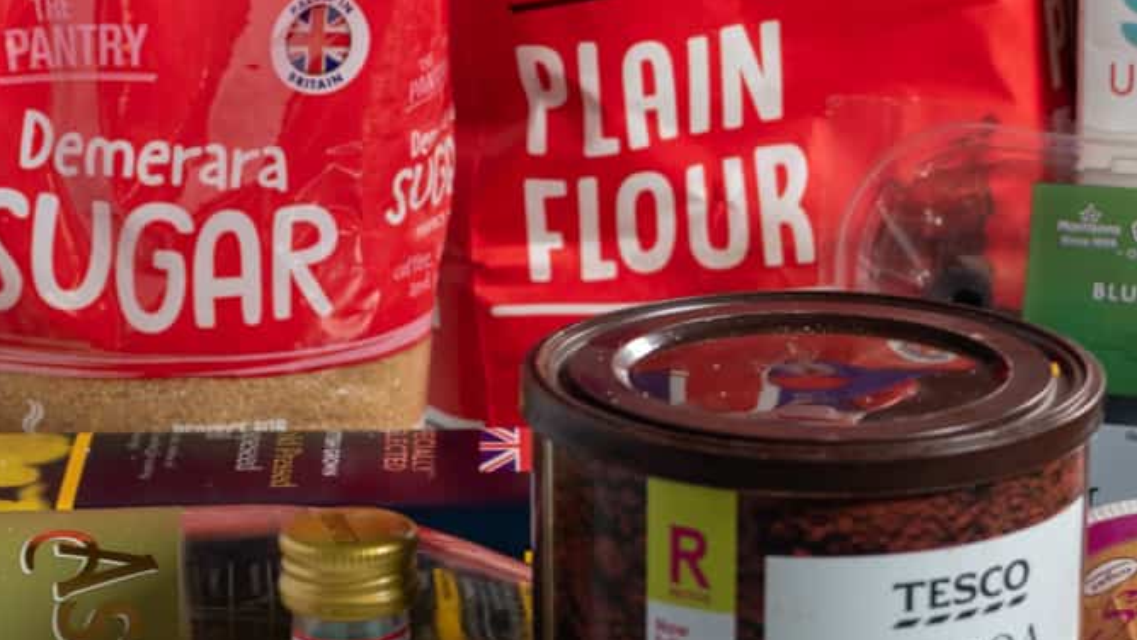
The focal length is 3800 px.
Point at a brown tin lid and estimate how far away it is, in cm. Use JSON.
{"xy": [812, 394], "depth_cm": 58.6}
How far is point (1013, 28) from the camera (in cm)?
81.3
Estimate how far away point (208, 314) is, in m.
0.748
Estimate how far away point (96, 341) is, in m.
0.747
